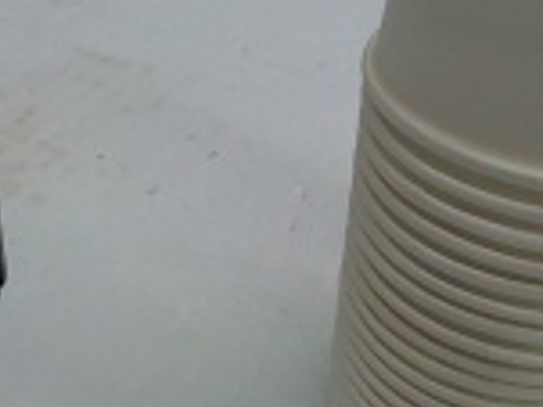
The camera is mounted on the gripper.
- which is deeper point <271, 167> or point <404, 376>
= point <271, 167>
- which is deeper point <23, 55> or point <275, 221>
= point <23, 55>
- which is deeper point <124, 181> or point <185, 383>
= point <124, 181>
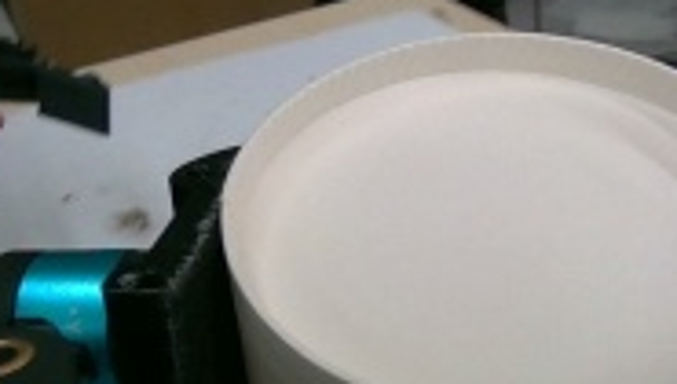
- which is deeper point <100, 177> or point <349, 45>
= point <349, 45>
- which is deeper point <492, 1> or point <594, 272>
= point <492, 1>
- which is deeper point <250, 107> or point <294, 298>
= point <250, 107>
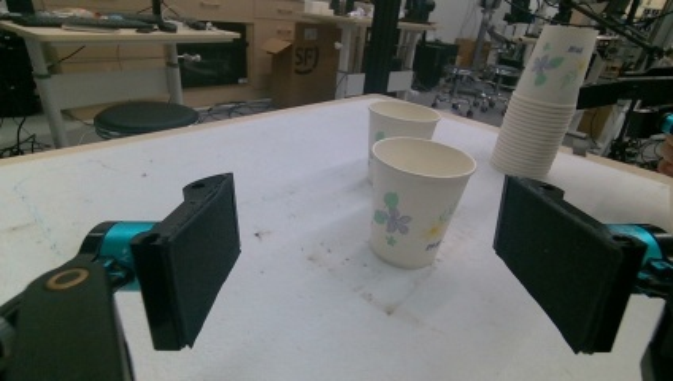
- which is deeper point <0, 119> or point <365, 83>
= point <0, 119>
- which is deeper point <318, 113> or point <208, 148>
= point <318, 113>
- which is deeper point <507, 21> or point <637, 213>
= point <507, 21>
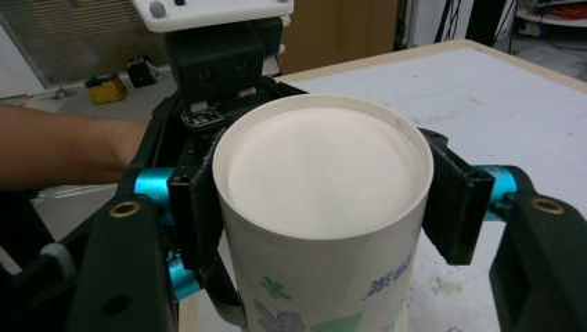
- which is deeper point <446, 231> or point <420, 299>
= point <420, 299>
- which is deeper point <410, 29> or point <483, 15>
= point <410, 29>
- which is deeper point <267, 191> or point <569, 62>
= point <569, 62>
